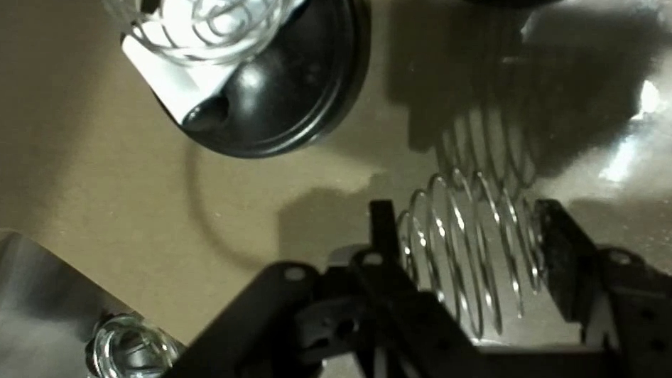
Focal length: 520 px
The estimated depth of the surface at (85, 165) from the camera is 26.8 cm.
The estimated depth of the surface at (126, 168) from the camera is 26.1 cm.
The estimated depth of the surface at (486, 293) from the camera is 21.3 cm.
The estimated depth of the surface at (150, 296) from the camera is 27.0 cm.
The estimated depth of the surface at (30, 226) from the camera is 28.7 cm.
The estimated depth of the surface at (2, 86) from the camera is 27.6 cm.
